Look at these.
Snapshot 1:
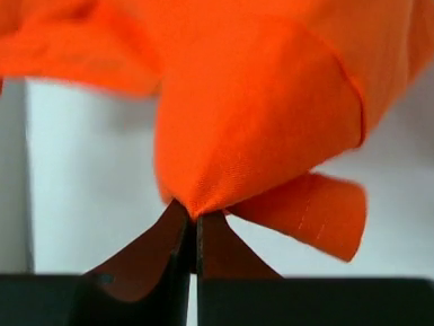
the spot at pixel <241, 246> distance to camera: 93 mm
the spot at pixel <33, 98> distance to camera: 811 mm
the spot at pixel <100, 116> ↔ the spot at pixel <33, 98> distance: 234 mm
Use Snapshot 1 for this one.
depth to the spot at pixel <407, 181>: 357 mm
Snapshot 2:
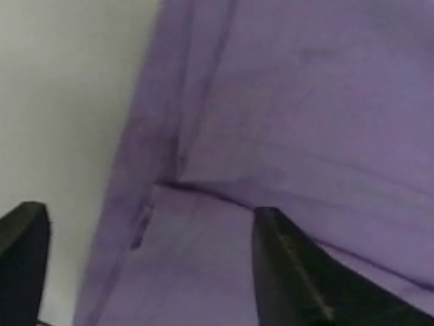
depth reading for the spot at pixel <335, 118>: 213 mm
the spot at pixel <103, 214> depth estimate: 243 mm
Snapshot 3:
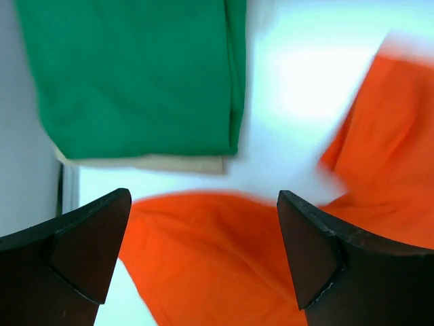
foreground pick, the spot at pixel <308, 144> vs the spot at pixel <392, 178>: The spot at pixel <392, 178>
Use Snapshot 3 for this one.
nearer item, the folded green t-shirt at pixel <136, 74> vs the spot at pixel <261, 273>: The folded green t-shirt at pixel <136, 74>
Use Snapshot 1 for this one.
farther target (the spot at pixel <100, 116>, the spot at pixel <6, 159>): The spot at pixel <6, 159>
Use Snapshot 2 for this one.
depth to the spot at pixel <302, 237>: 121 mm
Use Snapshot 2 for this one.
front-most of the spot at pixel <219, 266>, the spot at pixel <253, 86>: The spot at pixel <253, 86>
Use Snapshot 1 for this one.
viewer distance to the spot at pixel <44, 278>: 34 mm
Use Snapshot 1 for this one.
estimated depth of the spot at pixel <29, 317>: 32 mm
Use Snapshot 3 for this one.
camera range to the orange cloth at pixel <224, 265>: 330 mm
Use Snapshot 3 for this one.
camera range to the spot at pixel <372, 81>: 247 mm
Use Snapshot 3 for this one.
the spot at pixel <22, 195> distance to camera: 435 mm
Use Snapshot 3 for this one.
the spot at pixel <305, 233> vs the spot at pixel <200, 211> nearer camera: The spot at pixel <305, 233>
